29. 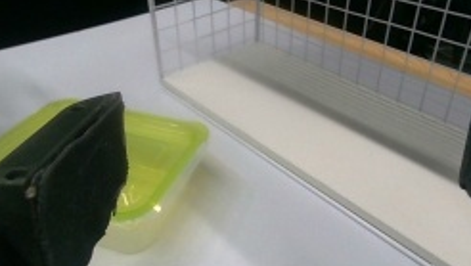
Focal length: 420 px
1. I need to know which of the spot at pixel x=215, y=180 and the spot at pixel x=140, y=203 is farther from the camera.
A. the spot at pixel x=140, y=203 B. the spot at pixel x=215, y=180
B
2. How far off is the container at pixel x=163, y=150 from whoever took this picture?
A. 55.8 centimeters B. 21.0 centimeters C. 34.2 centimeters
C
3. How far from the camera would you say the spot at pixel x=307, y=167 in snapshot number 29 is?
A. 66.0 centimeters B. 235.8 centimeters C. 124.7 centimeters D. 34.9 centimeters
D
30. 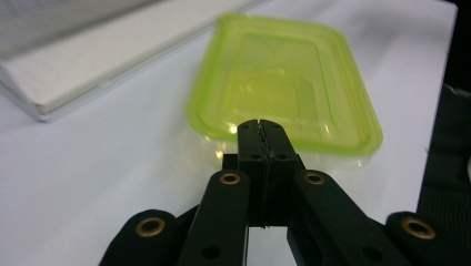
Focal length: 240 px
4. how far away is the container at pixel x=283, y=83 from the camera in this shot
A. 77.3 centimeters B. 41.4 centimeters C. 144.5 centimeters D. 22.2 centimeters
D
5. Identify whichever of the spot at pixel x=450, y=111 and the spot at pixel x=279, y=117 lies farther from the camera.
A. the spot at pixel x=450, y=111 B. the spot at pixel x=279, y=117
A
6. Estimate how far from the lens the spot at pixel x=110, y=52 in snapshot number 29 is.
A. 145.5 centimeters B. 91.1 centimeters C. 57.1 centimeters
C
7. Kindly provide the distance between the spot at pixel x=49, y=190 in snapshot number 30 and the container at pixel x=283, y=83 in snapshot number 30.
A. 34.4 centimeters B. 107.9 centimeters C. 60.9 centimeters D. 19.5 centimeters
D
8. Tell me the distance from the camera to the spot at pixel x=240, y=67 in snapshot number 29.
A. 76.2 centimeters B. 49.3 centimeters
B
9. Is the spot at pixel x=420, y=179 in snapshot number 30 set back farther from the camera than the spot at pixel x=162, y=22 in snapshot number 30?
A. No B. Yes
A
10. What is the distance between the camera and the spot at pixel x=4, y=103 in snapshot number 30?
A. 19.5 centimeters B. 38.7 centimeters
A
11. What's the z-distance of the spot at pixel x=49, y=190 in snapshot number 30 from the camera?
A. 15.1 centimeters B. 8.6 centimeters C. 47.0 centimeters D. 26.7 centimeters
A
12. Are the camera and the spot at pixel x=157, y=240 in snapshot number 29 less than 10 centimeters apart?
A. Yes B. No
B
